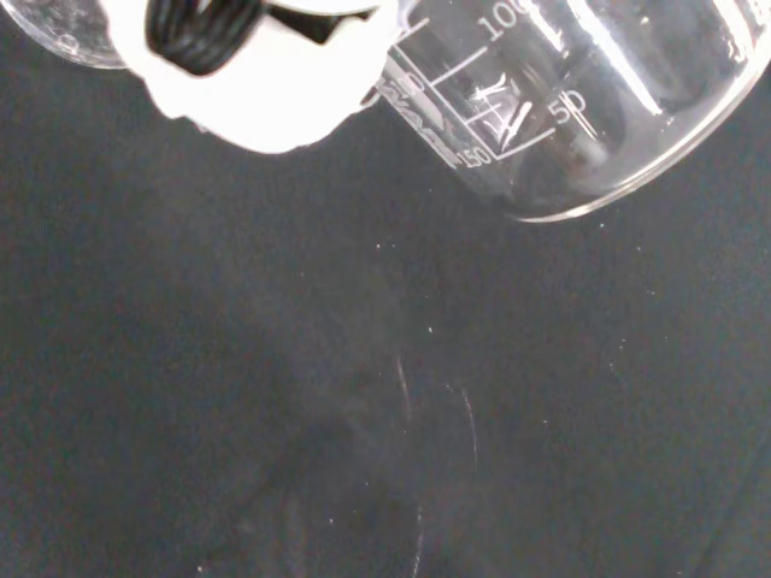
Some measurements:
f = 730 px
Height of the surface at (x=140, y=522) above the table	0.0 cm
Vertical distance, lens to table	24.5 cm
